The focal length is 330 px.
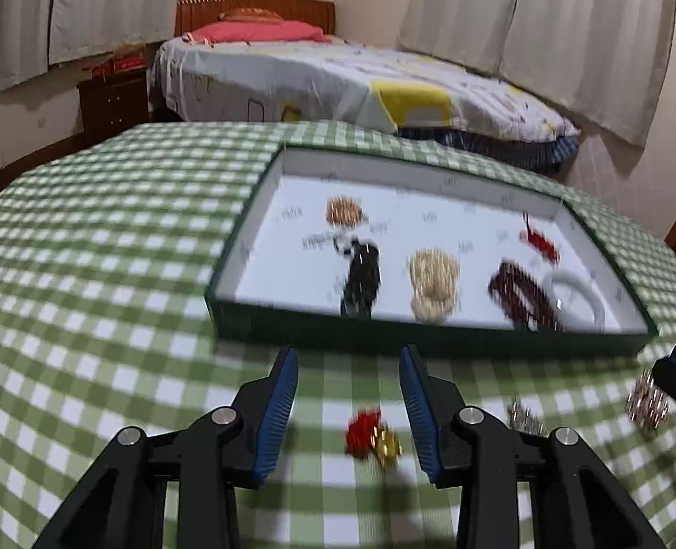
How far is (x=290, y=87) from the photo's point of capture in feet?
2.072

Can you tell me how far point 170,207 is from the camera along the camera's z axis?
260 mm

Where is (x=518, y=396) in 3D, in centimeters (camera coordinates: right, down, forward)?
(10.6, 7.3, 16.1)

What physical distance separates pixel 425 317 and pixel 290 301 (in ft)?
0.275

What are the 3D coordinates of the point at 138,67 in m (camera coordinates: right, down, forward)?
(-1.204, -1.231, 1.367)

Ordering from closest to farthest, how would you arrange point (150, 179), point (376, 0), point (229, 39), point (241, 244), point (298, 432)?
1. point (298, 432)
2. point (241, 244)
3. point (150, 179)
4. point (229, 39)
5. point (376, 0)

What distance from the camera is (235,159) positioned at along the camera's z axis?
1.123 ft

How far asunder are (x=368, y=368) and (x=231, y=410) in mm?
102

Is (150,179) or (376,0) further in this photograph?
(376,0)

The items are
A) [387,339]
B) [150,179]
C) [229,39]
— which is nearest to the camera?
[387,339]

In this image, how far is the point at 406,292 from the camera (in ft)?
0.699

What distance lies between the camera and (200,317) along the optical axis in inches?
7.07

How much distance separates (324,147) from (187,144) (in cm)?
19.6

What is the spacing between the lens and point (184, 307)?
7.20 inches

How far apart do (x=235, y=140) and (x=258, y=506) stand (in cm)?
39.4

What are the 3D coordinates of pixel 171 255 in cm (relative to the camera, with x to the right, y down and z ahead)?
(-12.2, -1.4, 21.5)

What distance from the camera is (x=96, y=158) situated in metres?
0.335

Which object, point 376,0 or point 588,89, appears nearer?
point 588,89

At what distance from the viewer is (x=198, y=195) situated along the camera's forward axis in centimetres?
27.8

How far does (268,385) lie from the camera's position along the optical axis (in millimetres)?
94

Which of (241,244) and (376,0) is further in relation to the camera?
(376,0)

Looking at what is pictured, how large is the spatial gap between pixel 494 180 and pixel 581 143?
154.4 cm

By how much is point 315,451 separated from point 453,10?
219.2cm
